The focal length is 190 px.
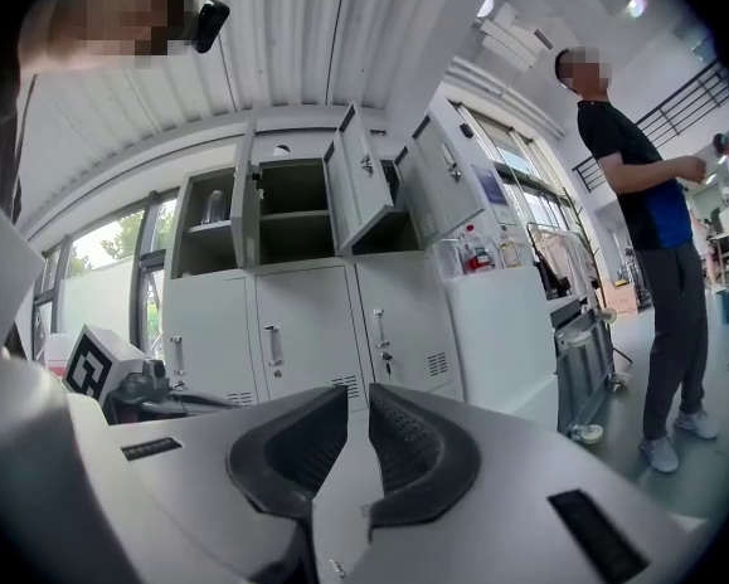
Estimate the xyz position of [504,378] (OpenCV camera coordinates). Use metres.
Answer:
(0.511, 0.315, 0.570)

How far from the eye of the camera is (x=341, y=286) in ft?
1.826

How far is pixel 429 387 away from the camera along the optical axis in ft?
1.775

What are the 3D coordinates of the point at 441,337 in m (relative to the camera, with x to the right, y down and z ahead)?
(0.249, 0.149, 0.584)

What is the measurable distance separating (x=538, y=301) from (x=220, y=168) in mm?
1400

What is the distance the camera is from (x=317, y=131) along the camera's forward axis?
1236 millimetres

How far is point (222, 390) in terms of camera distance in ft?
1.366

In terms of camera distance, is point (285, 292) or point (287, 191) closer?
point (285, 292)

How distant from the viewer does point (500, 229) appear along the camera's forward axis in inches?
55.45

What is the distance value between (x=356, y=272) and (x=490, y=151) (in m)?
3.144

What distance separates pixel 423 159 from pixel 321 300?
593mm

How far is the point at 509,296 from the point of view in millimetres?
632

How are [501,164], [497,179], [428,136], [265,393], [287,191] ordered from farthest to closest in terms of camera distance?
[501,164]
[497,179]
[287,191]
[428,136]
[265,393]

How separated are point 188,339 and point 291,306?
0.331 m

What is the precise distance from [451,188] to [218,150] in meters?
1.634

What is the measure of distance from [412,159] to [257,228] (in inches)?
24.06

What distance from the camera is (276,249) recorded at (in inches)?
31.43

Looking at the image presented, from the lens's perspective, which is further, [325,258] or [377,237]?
[377,237]

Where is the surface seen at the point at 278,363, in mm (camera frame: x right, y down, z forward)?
(-233, 194, 474)

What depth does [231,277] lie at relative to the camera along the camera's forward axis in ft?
1.606

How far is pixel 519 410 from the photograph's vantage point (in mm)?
535

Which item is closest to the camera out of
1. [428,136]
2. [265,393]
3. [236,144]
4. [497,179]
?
[265,393]
